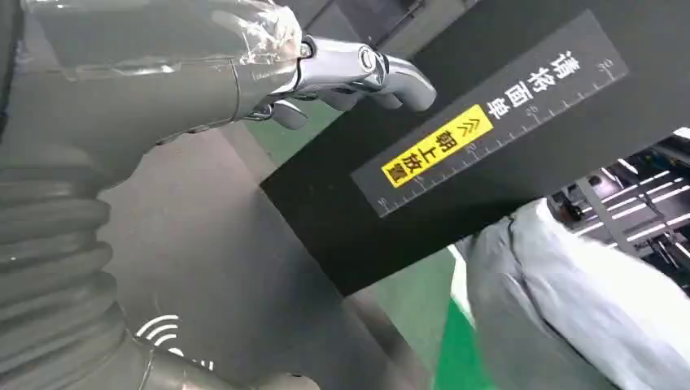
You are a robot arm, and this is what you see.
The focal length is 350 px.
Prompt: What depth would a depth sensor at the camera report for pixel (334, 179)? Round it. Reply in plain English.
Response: It's roughly 34cm from the lens.

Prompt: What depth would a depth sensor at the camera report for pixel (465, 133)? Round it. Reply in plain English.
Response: It's roughly 28cm from the lens.

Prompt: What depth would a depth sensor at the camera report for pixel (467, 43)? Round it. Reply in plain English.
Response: It's roughly 26cm from the lens.

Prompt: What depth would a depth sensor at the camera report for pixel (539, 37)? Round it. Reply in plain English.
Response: It's roughly 24cm from the lens.

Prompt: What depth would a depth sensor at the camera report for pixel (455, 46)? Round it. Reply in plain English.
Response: It's roughly 27cm from the lens.

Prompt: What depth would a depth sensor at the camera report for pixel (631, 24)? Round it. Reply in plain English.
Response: It's roughly 22cm from the lens.

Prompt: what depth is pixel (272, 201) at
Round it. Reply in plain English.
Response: About 38cm from the camera.

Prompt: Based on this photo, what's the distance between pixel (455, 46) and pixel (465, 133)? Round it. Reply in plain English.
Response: 7cm or so.

